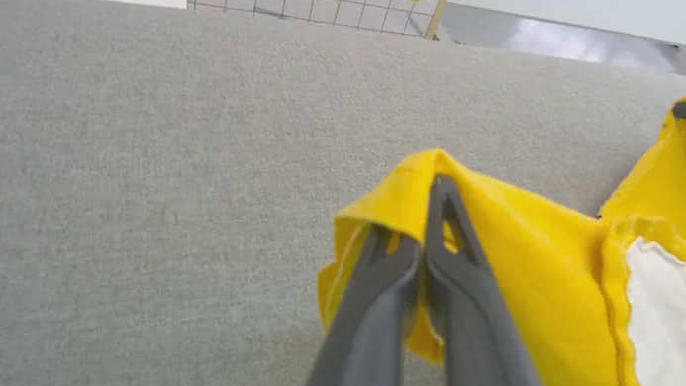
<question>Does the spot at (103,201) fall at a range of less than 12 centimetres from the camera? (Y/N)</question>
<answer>N.</answer>
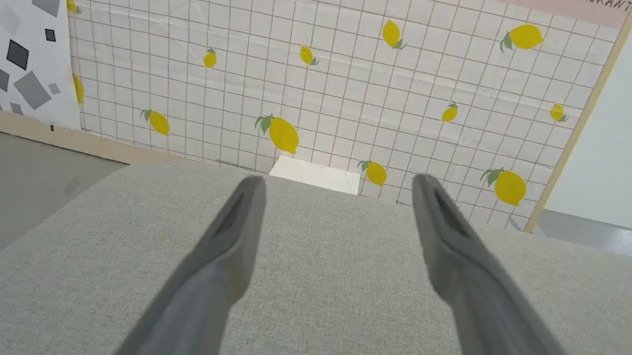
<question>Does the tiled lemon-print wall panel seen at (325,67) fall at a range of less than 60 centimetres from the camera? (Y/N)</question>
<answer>N.</answer>
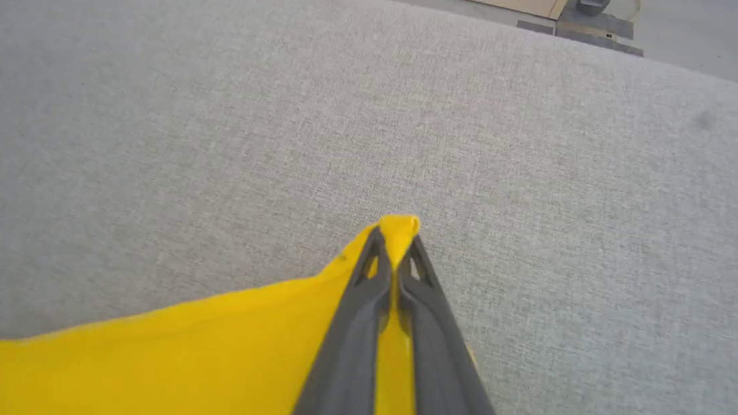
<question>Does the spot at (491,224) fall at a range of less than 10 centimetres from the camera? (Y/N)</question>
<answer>N.</answer>
